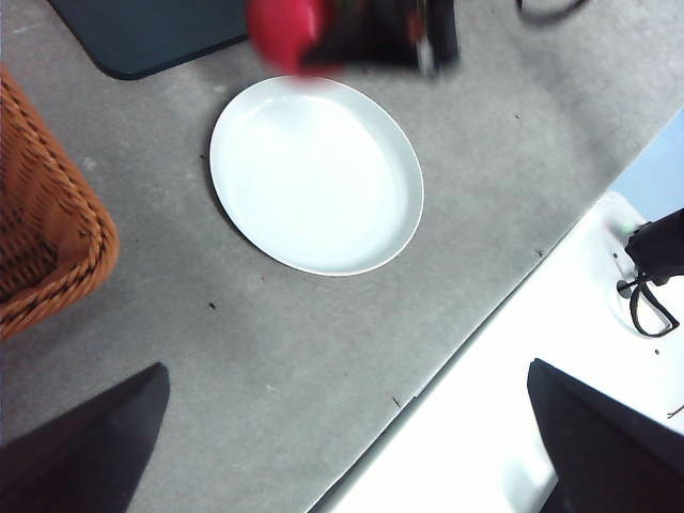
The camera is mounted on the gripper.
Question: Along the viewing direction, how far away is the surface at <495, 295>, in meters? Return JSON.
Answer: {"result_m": 0.453}

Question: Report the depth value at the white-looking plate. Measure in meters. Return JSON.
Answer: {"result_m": 0.422}

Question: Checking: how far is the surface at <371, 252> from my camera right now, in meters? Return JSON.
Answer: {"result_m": 0.416}

